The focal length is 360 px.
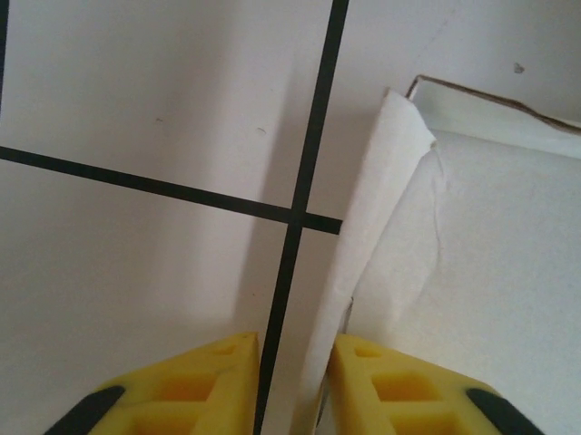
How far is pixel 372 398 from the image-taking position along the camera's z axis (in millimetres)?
60

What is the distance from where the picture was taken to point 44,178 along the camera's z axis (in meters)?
0.110

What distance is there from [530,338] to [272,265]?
6.5 centimetres

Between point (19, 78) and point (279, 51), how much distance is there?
81mm

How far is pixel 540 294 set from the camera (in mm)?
84

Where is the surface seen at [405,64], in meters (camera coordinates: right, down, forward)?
(0.028, -0.037, 0.085)

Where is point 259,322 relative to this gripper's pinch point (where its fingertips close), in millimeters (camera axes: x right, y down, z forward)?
(-10, -6, 6)

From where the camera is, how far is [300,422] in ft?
0.276

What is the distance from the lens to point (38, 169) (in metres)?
0.110

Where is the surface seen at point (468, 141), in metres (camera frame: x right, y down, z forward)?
(0.042, -0.018, 0.083)

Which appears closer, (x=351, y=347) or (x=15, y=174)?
(x=351, y=347)

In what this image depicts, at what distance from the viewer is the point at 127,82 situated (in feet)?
0.331

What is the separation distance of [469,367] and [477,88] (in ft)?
0.221

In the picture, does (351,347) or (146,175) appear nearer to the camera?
(351,347)

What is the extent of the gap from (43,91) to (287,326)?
0.100 metres

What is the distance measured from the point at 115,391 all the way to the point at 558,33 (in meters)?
0.116

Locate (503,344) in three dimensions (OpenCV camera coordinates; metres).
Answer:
(0.052, 0.031, 0.086)

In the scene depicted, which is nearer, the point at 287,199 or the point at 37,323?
the point at 287,199

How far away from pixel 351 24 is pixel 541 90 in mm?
46

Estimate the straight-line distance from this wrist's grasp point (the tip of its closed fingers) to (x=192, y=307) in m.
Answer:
0.032

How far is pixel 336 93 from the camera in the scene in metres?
0.089

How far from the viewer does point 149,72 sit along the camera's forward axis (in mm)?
99

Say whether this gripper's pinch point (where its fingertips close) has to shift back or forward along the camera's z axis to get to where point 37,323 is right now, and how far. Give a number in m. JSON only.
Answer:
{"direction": "forward", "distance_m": 0.022}

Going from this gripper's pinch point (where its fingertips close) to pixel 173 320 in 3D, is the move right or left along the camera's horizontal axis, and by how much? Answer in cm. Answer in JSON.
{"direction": "left", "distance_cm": 3.5}

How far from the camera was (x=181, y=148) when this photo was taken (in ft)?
0.326
